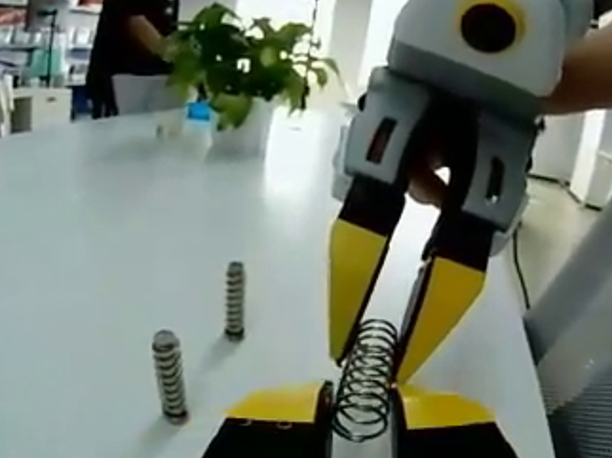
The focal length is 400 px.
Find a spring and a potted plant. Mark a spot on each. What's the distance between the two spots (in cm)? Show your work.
Spring: at (375, 335), depth ≈ 13.4 cm
Potted plant: at (253, 65), depth ≈ 73.4 cm
Offset across the image ≈ 38.0 cm
Depth offset = 73.4 - 13.4 = 60.0 cm
Total distance = √(offset across the image² + depth offset²) = √(38.0² + 60.0²) = 71.0 cm
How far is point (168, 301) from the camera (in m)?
0.30
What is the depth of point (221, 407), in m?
0.21
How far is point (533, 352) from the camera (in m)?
0.33
